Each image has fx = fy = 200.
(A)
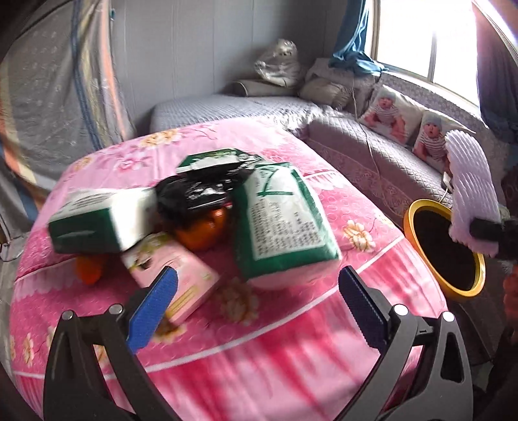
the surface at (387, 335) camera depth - 5.4 centimeters
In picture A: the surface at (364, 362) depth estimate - 12.3 centimeters
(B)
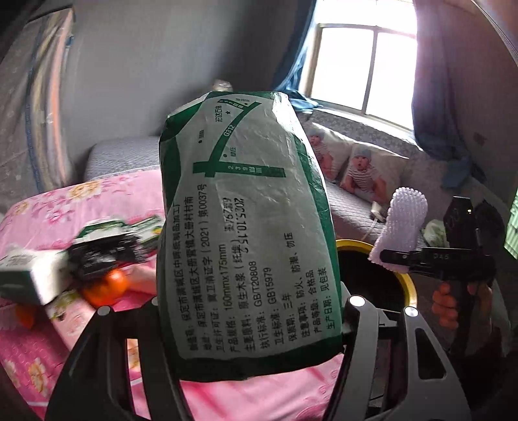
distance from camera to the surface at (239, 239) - 7.1 centimeters
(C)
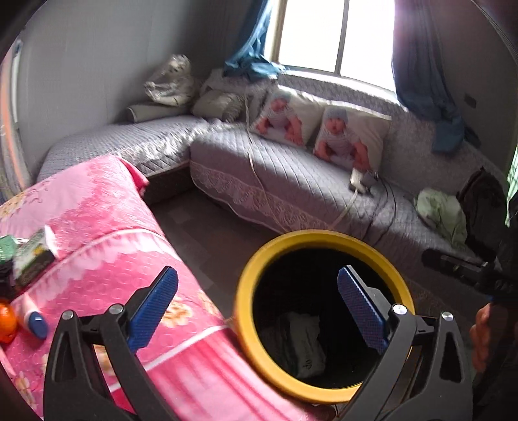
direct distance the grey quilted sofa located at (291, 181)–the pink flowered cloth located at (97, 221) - 63.3 centimeters
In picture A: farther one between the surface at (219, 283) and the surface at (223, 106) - The surface at (223, 106)
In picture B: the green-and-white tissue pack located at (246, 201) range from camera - 7.9 centimeters
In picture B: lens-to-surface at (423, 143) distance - 98.2 centimeters
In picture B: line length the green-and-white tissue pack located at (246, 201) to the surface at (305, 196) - 2.6 centimeters
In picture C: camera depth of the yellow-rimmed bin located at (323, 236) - 32.5 centimeters
